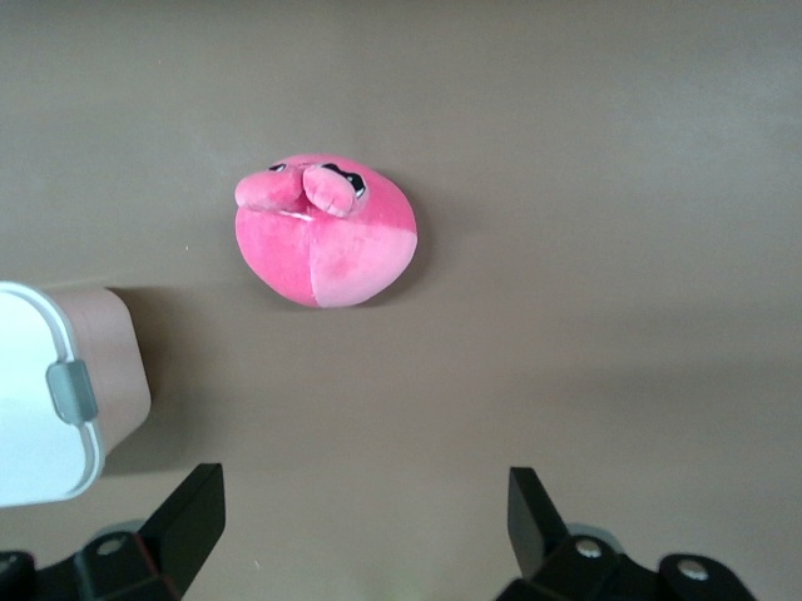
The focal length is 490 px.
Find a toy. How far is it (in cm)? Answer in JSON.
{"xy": [327, 232], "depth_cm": 44.3}
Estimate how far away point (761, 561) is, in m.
0.607
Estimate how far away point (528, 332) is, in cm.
58.2
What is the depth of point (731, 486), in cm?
59.3
